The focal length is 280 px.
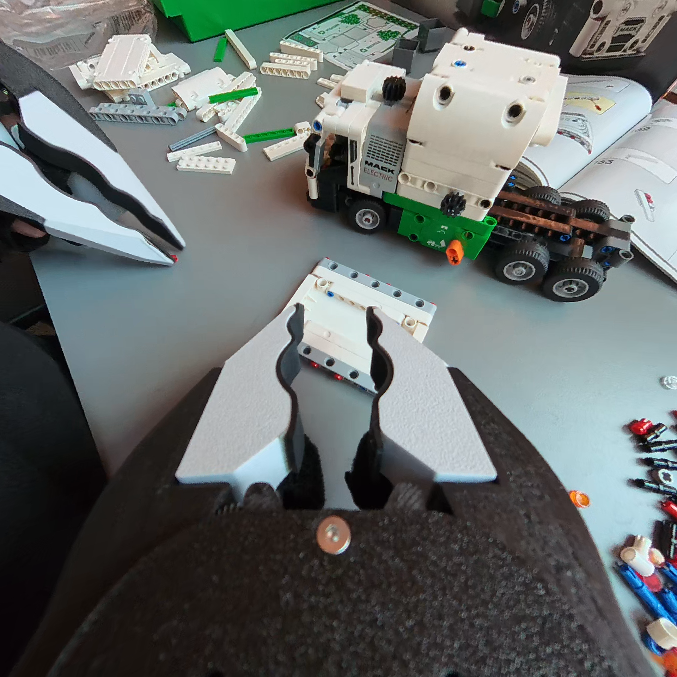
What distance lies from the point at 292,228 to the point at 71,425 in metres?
0.187

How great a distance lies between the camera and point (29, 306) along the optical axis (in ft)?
0.855

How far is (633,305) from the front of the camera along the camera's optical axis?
194 mm

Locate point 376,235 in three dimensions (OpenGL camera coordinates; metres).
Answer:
(0.030, 0.080, -0.222)

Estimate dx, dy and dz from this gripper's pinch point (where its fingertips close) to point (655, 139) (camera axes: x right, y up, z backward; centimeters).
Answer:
(26.3, 15.0, -8.3)

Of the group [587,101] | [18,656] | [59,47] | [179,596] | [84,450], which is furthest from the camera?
[59,47]

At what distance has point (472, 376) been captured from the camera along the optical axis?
17.5 centimetres

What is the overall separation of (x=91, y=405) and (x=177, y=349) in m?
0.055

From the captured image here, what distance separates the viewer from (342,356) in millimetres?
173

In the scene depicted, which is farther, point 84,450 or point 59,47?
point 59,47

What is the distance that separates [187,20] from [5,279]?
0.343m

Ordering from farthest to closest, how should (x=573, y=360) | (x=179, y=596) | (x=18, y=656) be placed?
(x=573, y=360) > (x=18, y=656) > (x=179, y=596)

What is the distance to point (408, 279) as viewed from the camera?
0.204 meters

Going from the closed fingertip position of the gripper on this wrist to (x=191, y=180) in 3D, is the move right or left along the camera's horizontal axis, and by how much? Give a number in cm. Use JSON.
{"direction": "left", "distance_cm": 12.6}

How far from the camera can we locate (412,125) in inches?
5.62

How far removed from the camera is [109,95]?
28.9cm

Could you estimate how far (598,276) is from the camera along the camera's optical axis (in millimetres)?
170

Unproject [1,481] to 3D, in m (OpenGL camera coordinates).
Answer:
(-0.142, -0.060, -0.119)

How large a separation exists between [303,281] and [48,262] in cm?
18.9

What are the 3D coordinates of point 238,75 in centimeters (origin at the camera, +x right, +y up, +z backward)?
(-11.1, 29.2, -31.5)

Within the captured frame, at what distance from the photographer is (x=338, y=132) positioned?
16.1 cm

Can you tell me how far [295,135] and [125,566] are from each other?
0.323m

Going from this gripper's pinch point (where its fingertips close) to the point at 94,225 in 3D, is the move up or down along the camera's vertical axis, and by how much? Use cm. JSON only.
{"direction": "up", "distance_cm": 5.2}

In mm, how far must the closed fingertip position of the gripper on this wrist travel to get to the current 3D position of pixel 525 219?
140

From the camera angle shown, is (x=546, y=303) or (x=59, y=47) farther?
(x=59, y=47)

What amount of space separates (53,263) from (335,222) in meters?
0.211
